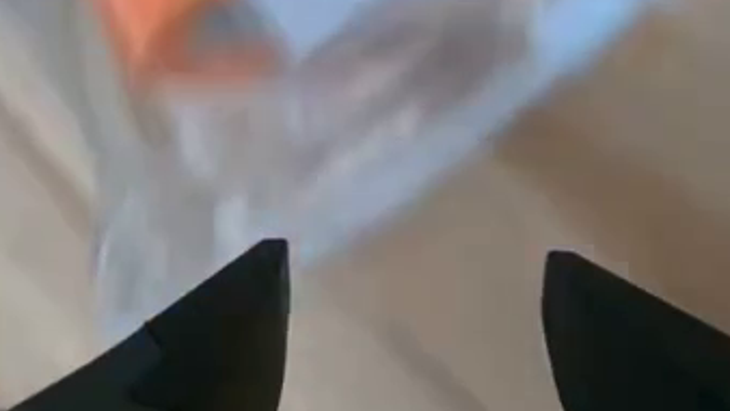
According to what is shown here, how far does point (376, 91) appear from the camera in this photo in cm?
13.2

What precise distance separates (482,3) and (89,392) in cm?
10.5

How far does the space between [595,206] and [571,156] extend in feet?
0.036

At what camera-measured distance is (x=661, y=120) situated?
13.4 cm

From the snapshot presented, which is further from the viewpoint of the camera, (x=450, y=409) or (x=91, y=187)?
(x=91, y=187)

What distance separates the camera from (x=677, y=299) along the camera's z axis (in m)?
0.140

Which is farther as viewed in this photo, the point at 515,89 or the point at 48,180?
the point at 48,180

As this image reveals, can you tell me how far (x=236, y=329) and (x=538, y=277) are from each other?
91mm

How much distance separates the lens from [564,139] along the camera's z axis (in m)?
0.143

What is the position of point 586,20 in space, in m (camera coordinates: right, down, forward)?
(0.044, -0.037, 0.136)

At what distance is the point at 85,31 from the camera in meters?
0.194

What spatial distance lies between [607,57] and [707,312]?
0.053 metres

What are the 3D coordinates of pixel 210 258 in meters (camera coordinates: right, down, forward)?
(-0.042, 0.014, 0.190)

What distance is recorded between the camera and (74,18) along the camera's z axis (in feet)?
0.642

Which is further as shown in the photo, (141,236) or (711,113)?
(141,236)

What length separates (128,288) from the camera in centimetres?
20.6

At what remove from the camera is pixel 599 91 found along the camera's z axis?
0.138 m

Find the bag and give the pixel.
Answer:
[331,146]
